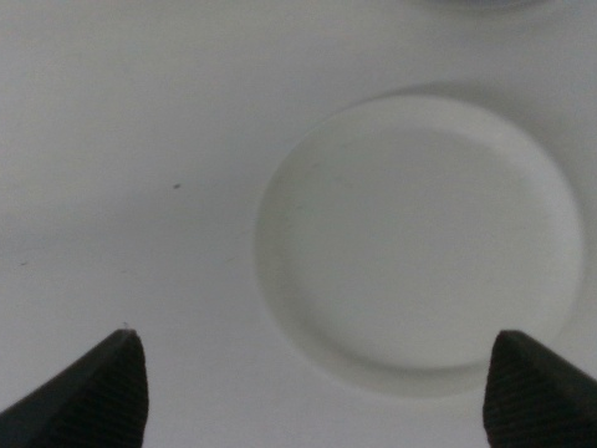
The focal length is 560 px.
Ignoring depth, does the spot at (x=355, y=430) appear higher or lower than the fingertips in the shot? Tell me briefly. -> The spot at (x=355, y=430) is lower in the shot.
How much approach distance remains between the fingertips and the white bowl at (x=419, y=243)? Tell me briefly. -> Close to 8.5 inches.
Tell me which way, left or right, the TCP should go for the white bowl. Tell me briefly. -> From what I can see, right.
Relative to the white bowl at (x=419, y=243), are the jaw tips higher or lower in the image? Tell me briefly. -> The jaw tips are lower in the image.
